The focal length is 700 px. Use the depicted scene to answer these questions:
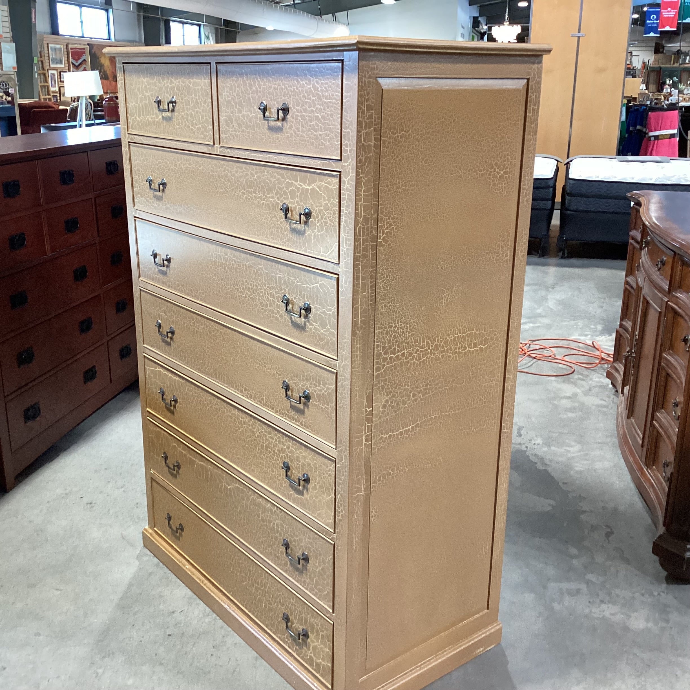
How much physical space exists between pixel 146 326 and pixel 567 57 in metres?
7.40

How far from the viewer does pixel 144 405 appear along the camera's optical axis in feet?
7.50

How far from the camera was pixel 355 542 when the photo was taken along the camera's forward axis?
62.3 inches

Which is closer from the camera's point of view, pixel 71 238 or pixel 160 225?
pixel 160 225

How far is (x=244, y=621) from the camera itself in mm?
2006

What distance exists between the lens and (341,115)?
1309 mm

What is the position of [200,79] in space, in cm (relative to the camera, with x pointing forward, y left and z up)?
(166, 34, 63)

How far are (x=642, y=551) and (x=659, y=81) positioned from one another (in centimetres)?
1426

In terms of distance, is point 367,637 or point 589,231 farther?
point 589,231

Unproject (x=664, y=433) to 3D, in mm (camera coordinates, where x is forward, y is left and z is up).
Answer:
(2453, -1117, -310)

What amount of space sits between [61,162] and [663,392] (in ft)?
8.32

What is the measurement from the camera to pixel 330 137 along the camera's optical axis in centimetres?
135

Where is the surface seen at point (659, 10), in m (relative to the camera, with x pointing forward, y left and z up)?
(12.97, -5.80, 6.19)

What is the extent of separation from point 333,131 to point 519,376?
286cm

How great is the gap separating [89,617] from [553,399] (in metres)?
2.48

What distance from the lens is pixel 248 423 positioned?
5.95 ft

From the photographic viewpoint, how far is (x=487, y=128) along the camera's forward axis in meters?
1.49

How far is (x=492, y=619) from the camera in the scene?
200 cm

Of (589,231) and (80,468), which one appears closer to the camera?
(80,468)

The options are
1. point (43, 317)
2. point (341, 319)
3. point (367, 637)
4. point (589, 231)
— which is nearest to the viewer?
point (341, 319)

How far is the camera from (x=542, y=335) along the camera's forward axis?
15.0 ft

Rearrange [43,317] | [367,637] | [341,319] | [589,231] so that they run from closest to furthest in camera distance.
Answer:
1. [341,319]
2. [367,637]
3. [43,317]
4. [589,231]

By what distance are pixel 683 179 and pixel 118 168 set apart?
488 cm
